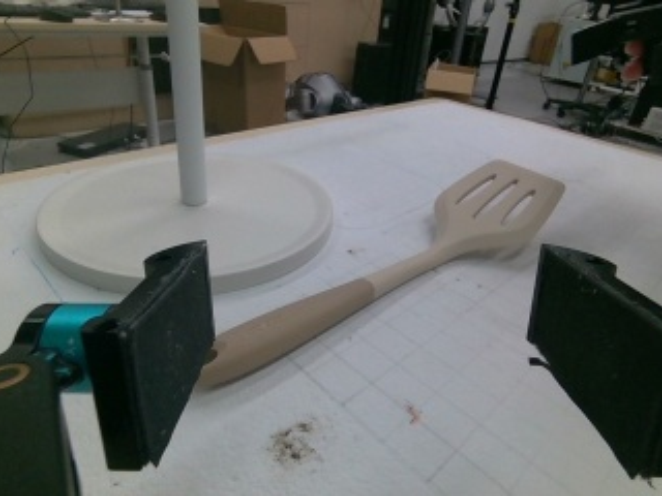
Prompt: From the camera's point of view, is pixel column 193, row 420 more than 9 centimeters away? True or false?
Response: true

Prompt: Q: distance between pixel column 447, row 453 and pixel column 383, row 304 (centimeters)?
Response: 10

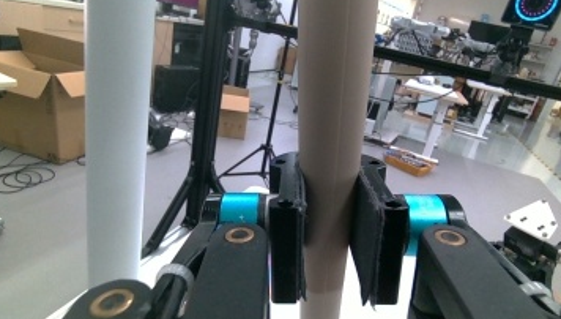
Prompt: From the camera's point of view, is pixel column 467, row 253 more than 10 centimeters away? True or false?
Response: false

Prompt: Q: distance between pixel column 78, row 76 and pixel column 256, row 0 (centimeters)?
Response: 123

